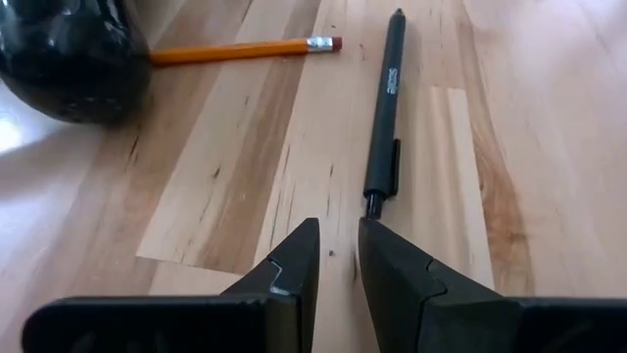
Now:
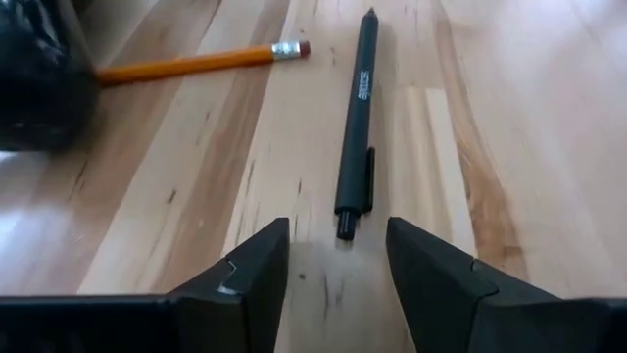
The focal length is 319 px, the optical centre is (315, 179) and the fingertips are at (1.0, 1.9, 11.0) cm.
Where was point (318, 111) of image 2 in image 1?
[348, 103]
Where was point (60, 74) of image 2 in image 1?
[124, 55]
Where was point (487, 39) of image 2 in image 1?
[506, 45]
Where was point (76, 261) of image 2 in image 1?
[135, 223]
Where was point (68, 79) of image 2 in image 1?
[129, 60]
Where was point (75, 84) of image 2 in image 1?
[135, 65]
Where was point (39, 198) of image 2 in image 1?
[98, 166]
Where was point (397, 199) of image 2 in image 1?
[418, 186]
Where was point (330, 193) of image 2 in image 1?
[360, 177]
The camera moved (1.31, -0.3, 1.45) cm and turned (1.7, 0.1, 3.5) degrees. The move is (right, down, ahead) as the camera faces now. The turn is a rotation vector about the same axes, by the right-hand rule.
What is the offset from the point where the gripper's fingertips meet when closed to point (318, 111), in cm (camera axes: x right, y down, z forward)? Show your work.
Same point in image 1: (348, 103)
Lens distortion: small
With the camera's turn undone = (348, 103) rotated by (-1.7, -0.1, -3.5) degrees = (343, 111)
Parallax in x = 343 - 318 = 25 px
Pixels from centre = 343 - 315 = 28 px
Depth = (focal length * move right - pixels from centre * move ahead) / parallax = (319 * 1.31 - 28 * 1.45) / 25 = (417.89 - 40.6) / 25 = 377.29 / 25 = 15.1 cm
Right of the camera = (x - centre x) * depth / focal length = (318 - 315) * 15.1 / 319 = 0.1 cm
Down from the camera = (y - centre y) * depth / focal length = (111 - 179) * 15.1 / 319 = -3.2 cm
From the fingertips = (right, down, depth) - fingertips = (0.1, -3.2, 15.1) - (1.0, 1.9, 11.0) = (-0.9, -5.1, 4.1) cm
Between the fingers? no
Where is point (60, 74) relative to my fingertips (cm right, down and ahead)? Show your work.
Same point in image 1: (124, 55)
Lens distortion: small
With the camera's turn undone = (124, 55) rotated by (-1.7, -0.1, -3.5) degrees = (118, 77)
Parallax in x = 118 - 60 = 58 px
Pixels from centre = 118 - 315 = -197 px
Depth = (focal length * move right - pixels from centre * move ahead) / parallax = (319 * 1.31 - (-197) * 1.45) / 58 = (417.89 - (-285.65)) / 58 = 703.54 / 58 = 12.1 cm
Right of the camera = (x - centre x) * depth / focal length = (60 - 315) * 12.1 / 319 = -9.7 cm
Down from the camera = (y - centre y) * depth / focal length = (74 - 179) * 12.1 / 319 = -4.0 cm
From the fingertips = (right, down, depth) - fingertips = (-9.7, -4.0, 12.1) - (1.0, 1.9, 11.0) = (-10.7, -5.9, 1.1) cm
Between the fingers? no
